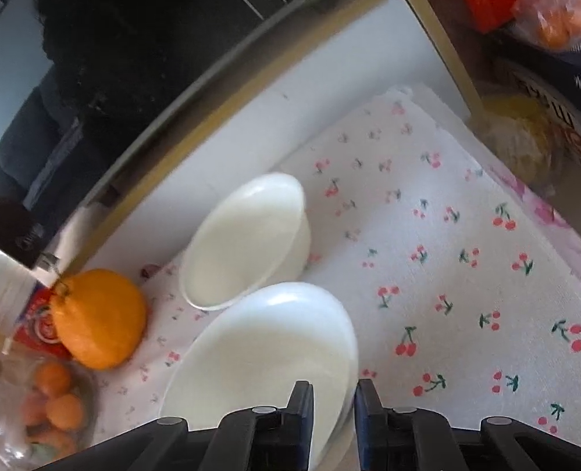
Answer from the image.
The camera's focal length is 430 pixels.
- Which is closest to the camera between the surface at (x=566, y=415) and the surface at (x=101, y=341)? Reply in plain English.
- It looks like the surface at (x=566, y=415) is nearer.
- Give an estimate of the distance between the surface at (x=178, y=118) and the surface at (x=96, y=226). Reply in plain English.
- It's about 146mm.
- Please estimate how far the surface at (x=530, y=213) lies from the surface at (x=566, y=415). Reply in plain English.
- That's roughly 113mm.
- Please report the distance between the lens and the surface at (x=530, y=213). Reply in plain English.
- Roughly 211mm.
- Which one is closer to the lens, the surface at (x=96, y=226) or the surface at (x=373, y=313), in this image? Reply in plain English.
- The surface at (x=373, y=313) is the nearer one.
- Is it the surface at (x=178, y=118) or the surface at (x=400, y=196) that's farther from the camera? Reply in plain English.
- The surface at (x=178, y=118) is further.
